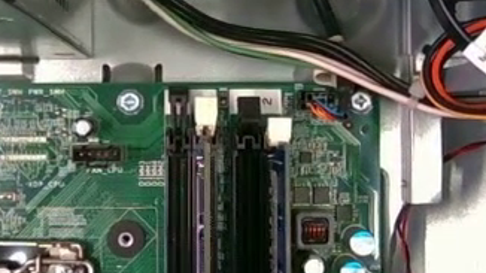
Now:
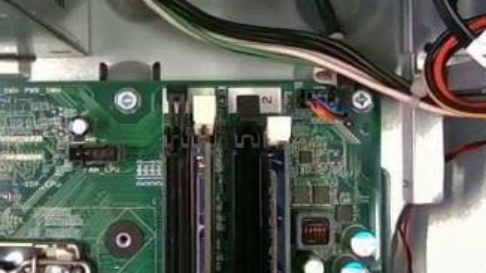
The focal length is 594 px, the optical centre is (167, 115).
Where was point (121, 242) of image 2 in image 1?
[123, 242]
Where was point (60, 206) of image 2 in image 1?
[64, 206]
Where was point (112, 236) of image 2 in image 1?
[115, 236]
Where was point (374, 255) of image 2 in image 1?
[374, 255]
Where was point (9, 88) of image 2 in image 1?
[13, 90]
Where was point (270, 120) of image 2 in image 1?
[271, 121]
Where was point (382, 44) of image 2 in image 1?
[381, 46]
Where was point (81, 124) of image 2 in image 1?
[84, 125]
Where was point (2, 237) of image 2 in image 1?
[6, 237]
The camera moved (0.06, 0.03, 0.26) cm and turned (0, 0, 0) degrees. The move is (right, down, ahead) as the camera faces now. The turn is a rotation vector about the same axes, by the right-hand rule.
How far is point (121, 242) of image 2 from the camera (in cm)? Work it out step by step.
In image 1: (123, 242)
Lens distortion: small
Without the rotation = (123, 242) rotated by (0, 0, 0) degrees = (123, 242)
Shift in x = 123 - 121 = 2 px, too small to triangulate
Estimated depth ≈ 18.4 cm
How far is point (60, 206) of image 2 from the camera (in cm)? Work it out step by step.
In image 1: (64, 206)
Lens distortion: small
Without the rotation = (64, 206) rotated by (0, 0, 0) degrees = (64, 206)
Shift in x = 64 - 60 = 4 px, too small to triangulate
Estimated depth ≈ 18.5 cm
